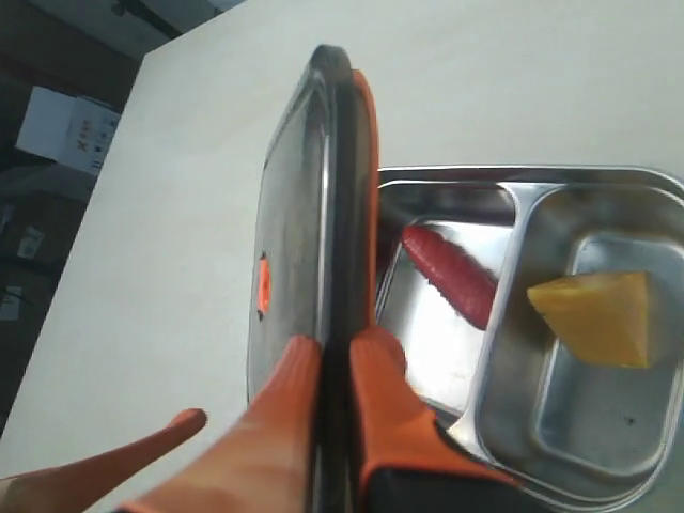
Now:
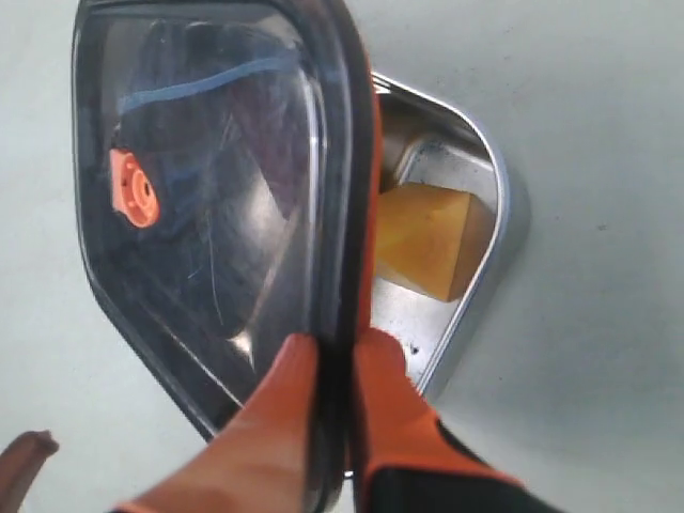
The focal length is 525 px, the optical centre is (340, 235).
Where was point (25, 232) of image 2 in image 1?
[197, 272]
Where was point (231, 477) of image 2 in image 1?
on the gripper
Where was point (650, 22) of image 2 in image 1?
out of view
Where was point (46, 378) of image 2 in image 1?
[175, 401]
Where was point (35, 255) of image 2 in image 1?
[200, 295]
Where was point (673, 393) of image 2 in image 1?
out of view
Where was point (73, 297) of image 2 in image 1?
[222, 341]
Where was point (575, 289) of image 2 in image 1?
out of view
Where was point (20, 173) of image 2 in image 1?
[210, 224]
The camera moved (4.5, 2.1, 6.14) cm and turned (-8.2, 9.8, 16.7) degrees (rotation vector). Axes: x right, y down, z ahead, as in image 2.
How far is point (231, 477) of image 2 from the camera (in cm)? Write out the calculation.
In image 1: it moves with the camera, so can't triangulate
Depth by eye ≈ 6.5 cm
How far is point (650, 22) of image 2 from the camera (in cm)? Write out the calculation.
In image 1: out of view, so can't triangulate
Depth by eye ≈ 19.1 cm
